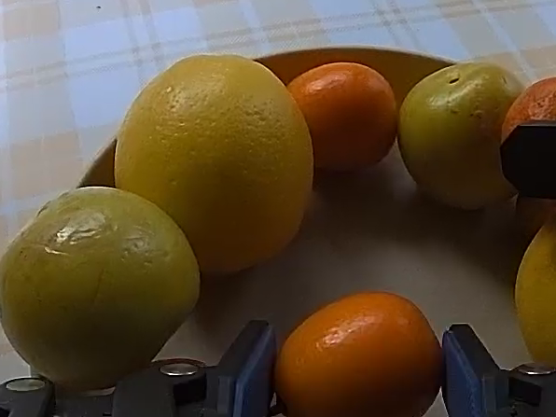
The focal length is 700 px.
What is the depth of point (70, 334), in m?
0.13
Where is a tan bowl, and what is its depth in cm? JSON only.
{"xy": [368, 218], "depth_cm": 22.6}
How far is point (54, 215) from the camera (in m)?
0.14
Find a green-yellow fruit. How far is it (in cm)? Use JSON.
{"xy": [94, 284], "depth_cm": 13.5}
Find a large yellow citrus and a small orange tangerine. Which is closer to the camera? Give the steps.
Large yellow citrus: pixel (213, 158), depth: about 17.0 cm
Small orange tangerine: pixel (357, 368), depth: about 13.2 cm
Comparison: 13.2 < 17.0
Closer to the camera: small orange tangerine
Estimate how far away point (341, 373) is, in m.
0.13
